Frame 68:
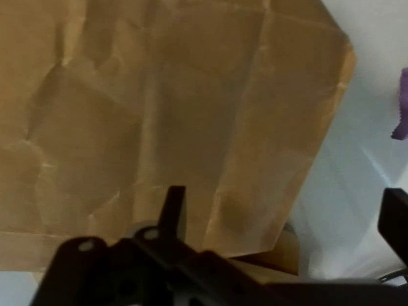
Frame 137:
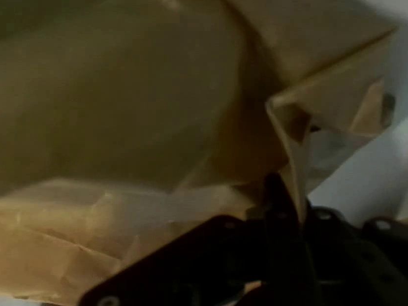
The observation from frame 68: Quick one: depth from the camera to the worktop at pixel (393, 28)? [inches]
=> 8.2 inches.
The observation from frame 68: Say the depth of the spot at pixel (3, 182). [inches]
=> 6.7 inches.
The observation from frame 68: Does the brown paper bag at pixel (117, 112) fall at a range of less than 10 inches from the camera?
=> Yep.
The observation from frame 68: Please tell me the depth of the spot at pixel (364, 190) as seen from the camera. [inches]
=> 10.5 inches.
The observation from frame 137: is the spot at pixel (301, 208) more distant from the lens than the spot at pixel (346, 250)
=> Yep.
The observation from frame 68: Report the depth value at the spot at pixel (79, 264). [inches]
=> 3.9 inches.
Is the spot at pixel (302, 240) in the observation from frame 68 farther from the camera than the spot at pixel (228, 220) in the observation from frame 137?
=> Yep.
